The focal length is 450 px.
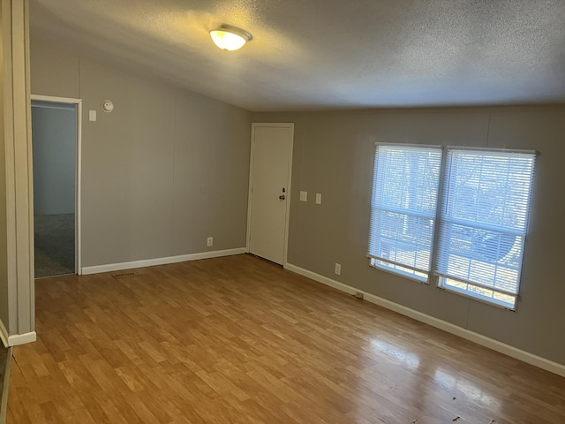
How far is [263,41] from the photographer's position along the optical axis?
128 inches

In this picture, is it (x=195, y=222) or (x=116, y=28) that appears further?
(x=195, y=222)

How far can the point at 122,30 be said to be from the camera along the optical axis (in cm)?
372

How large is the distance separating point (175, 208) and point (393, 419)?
393 cm

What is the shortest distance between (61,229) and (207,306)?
4174 mm

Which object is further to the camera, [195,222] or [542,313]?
[195,222]

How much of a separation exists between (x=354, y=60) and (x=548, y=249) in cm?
211

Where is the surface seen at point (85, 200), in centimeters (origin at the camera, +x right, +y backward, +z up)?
(-223, -510, 12)

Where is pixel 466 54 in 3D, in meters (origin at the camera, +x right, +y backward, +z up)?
(1.12, -2.74, 0.96)

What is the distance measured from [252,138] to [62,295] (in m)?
3.22

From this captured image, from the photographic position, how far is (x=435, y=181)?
4.25 metres

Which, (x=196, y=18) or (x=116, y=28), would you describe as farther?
(x=116, y=28)

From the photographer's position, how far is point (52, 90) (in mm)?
4727

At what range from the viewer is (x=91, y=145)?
5.06 m

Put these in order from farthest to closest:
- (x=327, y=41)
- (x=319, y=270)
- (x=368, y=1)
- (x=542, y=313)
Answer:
(x=319, y=270)
(x=542, y=313)
(x=327, y=41)
(x=368, y=1)

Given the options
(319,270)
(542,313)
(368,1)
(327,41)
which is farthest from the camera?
(319,270)

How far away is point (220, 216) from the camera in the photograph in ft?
20.7

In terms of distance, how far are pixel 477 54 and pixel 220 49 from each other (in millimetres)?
1990

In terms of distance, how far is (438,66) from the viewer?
3.05m

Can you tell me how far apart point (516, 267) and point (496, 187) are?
2.21 feet

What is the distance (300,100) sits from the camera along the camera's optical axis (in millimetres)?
4980

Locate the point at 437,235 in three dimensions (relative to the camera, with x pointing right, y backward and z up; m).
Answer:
(1.46, -4.26, -0.22)

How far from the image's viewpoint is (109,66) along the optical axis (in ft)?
16.6
